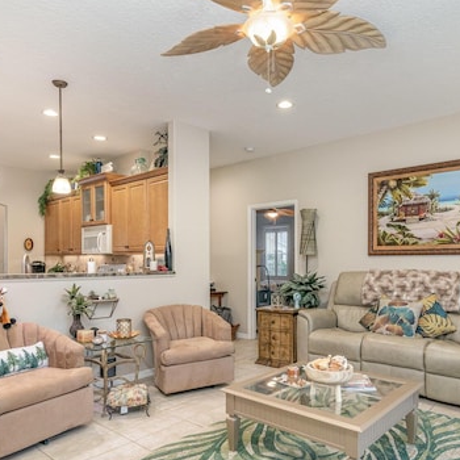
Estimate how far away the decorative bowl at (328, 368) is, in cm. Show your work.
Opposite edges: (303, 370), (353, 368)
Real size ≈ 31.4 cm
Apparent size = √((353 − 303)² + (370 − 368)²) = 50 px
Focal length ≈ 400 px
Distance = focal length × real size ÷ apparent size = 400 × 31.4 ÷ 50 = 251.2 cm
